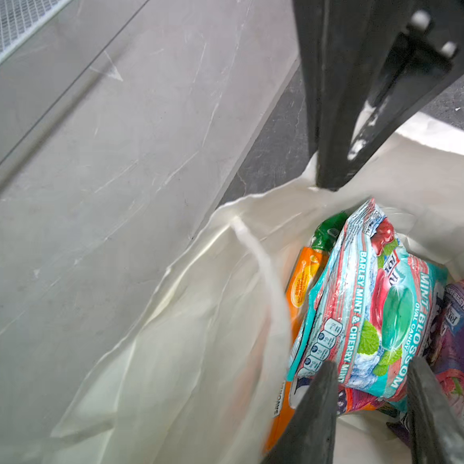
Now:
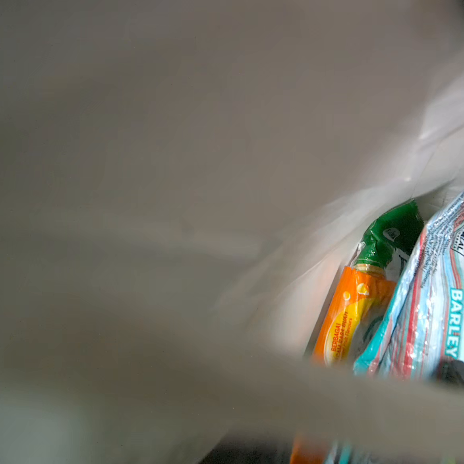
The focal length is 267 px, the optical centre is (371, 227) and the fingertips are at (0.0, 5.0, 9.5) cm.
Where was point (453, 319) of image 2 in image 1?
[361, 266]
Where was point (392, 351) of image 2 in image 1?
[329, 284]
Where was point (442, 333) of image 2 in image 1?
[355, 273]
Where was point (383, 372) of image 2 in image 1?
[324, 295]
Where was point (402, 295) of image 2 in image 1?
[334, 256]
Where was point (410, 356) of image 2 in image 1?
[338, 285]
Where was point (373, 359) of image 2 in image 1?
[320, 289]
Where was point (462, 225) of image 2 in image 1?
[368, 219]
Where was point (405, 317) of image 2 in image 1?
[335, 266]
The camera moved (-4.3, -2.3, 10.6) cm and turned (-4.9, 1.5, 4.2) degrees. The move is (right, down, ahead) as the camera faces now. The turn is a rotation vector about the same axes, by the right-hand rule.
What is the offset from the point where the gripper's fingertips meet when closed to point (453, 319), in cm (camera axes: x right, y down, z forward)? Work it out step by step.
In image 1: (361, 266)
Lens distortion: small
Corrected for the turn = (361, 266) rotated by (4.9, -1.5, -4.2) degrees = (356, 244)
Shift in x = 356 - 453 = -97 px
Pixels from centre = 356 - 371 = -15 px
Depth = (focal length * move right - pixels from centre * move ahead) / shift = (267 * (-4.3) - (-15) * 10.6) / (-97) = (-1148.1 - (-159)) / (-97) = -989.1 / (-97) = 10.2 cm
Right of the camera ~ 3.1 cm
Down from the camera ~ 3.3 cm
From the fingertips = (right, down, depth) - fingertips = (3.1, 3.3, 10.2) - (0.0, 5.0, 9.5) = (3.1, -1.7, 0.7) cm
Between the fingers? maybe
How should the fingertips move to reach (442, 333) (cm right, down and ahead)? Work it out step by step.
In image 1: (355, 273)
Lens distortion: small
Corrected for the turn = (355, 273) rotated by (4.9, -1.5, -4.2) degrees = (351, 251)
Shift in x = 351 - 442 = -91 px
Pixels from centre = 351 - 371 = -20 px
Depth = (focal length * move right - pixels from centre * move ahead) / shift = (267 * (-4.3) - (-20) * 10.6) / (-91) = (-1148.1 - (-212)) / (-91) = -936.1 / (-91) = 10.3 cm
Right of the camera ~ 2.7 cm
Down from the camera ~ 3.8 cm
From the fingertips = (right, down, depth) - fingertips = (2.7, 3.8, 10.3) - (0.0, 5.0, 9.5) = (2.7, -1.2, 0.8) cm
Between the fingers? maybe
